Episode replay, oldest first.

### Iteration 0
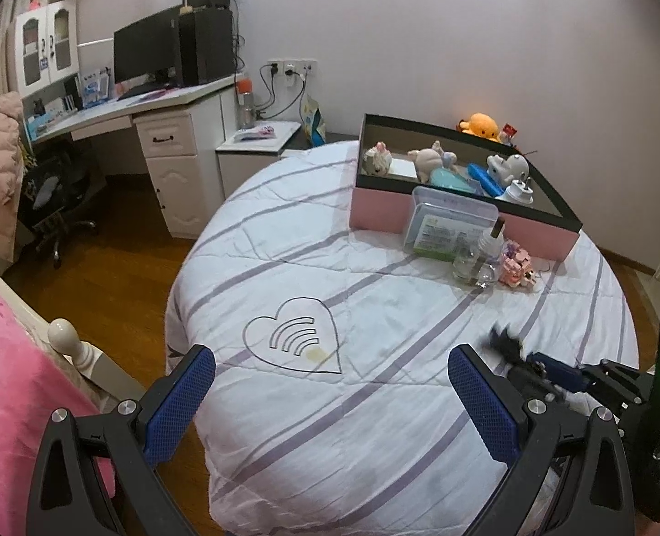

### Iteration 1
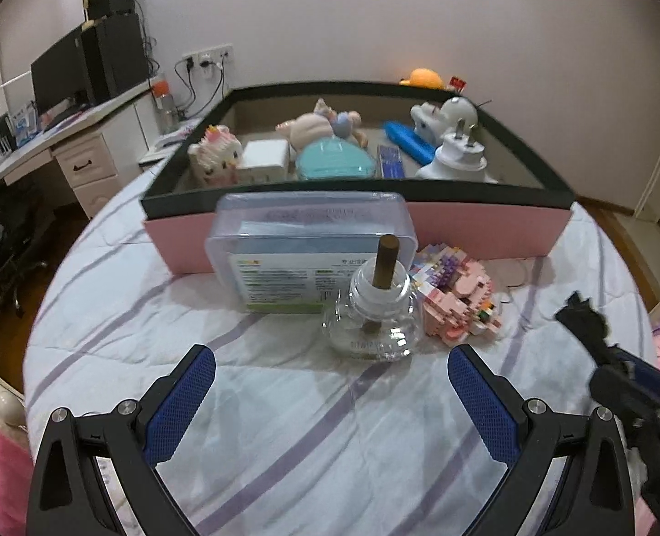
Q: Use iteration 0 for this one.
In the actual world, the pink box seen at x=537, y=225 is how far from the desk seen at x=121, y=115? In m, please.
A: 1.380 m
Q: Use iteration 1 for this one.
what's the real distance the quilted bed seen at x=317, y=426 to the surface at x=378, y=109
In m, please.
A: It's about 0.328 m.
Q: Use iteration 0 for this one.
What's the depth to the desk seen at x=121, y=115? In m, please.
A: Roughly 0.813 m.
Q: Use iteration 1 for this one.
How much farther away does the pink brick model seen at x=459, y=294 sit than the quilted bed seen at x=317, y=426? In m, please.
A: Around 0.021 m deeper.
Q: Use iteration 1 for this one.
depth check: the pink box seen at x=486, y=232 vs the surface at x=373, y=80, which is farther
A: The more distant is the surface at x=373, y=80.
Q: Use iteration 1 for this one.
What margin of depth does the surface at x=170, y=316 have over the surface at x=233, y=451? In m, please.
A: Around 0.044 m deeper.
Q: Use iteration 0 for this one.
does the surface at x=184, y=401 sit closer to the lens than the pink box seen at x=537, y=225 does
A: Yes
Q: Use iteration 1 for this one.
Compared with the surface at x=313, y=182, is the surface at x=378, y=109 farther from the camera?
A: Yes
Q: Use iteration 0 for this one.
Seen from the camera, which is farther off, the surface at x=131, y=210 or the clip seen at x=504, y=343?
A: The surface at x=131, y=210 is deeper.
